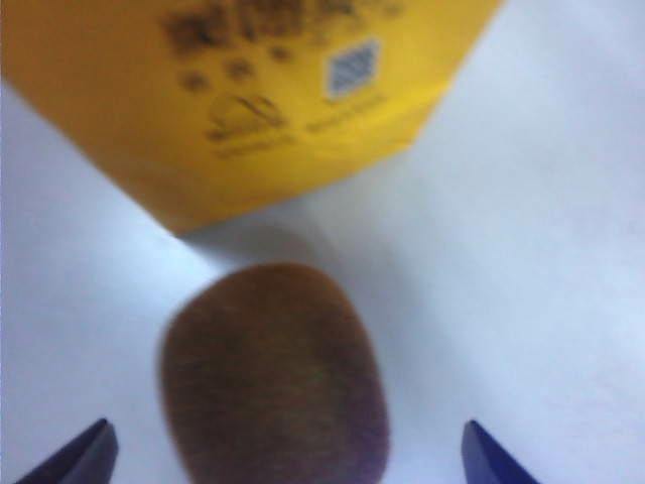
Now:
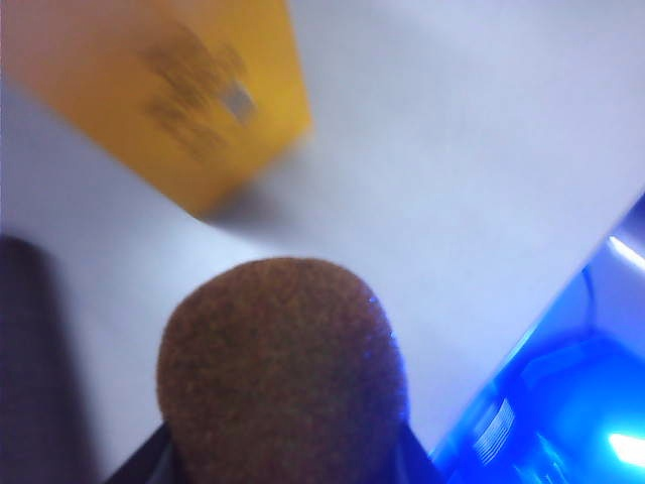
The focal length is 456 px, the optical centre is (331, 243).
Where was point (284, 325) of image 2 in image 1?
moved
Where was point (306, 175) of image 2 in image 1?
[376, 219]
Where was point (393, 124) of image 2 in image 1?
[535, 182]
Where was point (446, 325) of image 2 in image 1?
out of view
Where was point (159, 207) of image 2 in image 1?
[111, 192]
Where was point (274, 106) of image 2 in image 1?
[401, 93]
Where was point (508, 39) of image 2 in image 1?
out of view
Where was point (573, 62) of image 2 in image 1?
out of view
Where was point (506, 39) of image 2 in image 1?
out of view
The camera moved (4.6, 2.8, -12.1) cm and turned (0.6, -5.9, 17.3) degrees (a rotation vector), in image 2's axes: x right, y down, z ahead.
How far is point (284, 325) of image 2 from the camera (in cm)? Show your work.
Same point in image 1: it moved, so can't triangulate
Depth ≈ 9.2 cm
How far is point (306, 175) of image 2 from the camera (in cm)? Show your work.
Same point in image 1: (376, 219)
Lens distortion: small
Without the rotation = (376, 219) rotated by (-0.6, 5.9, -17.3) degrees = (415, 204)
Parallax in x = 415 - 306 = 109 px
Pixels from centre = 415 - 331 = 84 px
Depth = (focal length * move right - pixels from centre * move ahead) / parallax = (456 * 4.6 - 84 * (-12.1)) / 109 = (2097.6 - (-1016.4)) / 109 = 3114 / 109 = 28.6 cm
